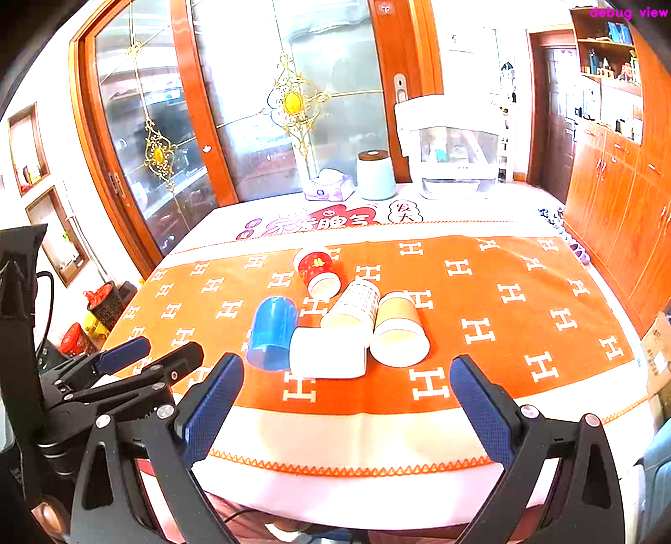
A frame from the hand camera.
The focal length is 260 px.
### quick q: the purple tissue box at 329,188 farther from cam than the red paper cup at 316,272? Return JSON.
{"answer": true}

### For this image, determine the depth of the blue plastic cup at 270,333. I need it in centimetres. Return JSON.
{"answer_cm": 34.0}

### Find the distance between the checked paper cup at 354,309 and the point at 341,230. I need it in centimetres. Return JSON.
{"answer_cm": 34.7}

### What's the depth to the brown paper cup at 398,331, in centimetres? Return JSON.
{"answer_cm": 32.6}

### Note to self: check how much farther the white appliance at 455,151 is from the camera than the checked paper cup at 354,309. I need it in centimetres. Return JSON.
{"answer_cm": 27.1}

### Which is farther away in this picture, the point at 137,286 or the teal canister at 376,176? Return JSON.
{"answer": "point at 137,286"}

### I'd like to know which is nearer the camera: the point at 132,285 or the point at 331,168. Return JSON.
{"answer": "point at 331,168"}

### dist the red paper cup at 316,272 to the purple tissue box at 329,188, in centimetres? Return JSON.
{"answer_cm": 43.4}

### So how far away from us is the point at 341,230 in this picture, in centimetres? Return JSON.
{"answer_cm": 63.9}

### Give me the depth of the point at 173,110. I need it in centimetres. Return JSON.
{"answer_cm": 76.9}

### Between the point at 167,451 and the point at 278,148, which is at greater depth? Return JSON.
{"answer": "point at 278,148"}

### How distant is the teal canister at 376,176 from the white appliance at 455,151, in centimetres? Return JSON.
{"answer_cm": 24.9}

